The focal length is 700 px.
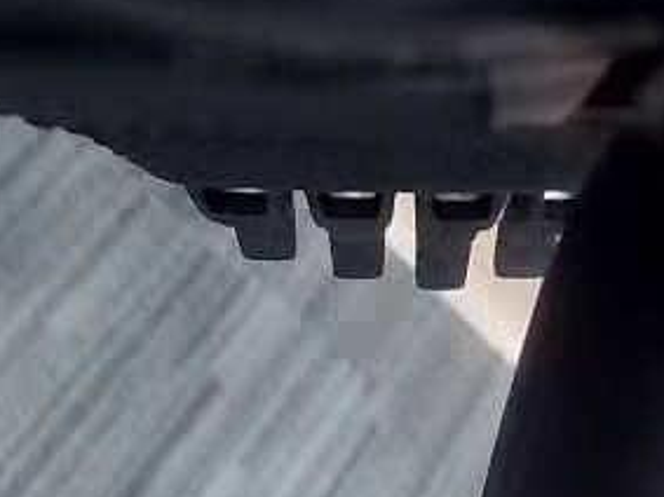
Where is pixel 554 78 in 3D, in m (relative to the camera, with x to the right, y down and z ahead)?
(0.015, -0.012, 0.049)

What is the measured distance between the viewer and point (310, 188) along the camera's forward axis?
0.290ft

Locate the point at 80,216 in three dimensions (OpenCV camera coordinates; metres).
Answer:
(-0.195, -0.022, 0.585)

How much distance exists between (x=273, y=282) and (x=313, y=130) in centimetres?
57.3

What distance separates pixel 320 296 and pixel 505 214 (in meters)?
0.524

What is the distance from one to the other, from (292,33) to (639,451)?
3.4 centimetres

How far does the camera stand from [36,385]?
0.549m

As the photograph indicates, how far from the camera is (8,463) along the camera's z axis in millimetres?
531

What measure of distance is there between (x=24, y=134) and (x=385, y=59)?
58.6cm

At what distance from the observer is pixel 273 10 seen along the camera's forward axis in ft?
0.153

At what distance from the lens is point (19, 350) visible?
550 millimetres

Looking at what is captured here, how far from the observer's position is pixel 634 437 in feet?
0.129

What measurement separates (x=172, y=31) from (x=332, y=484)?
0.610m

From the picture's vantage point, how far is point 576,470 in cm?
4.3

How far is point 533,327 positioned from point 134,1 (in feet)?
0.114

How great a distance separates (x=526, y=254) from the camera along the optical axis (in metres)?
0.128

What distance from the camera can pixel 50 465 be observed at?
0.541 metres

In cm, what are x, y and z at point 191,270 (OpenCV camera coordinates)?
(-11.7, 2.1, 60.6)
